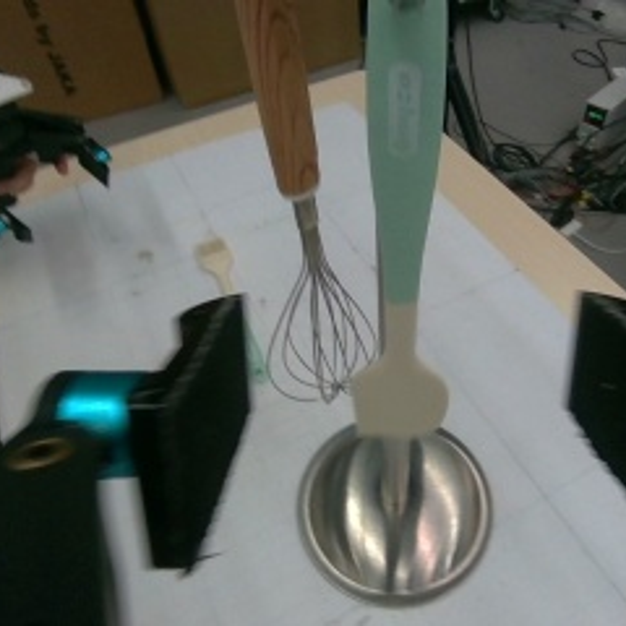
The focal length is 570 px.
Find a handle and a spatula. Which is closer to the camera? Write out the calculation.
Handle: at (269, 53), depth ≈ 18.6 cm
Spatula: at (400, 392), depth ≈ 29.4 cm
Depths: 18.6 < 29.4
Closer: handle
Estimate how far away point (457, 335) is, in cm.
53.2
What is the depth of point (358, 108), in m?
0.82
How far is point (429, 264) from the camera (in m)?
0.59
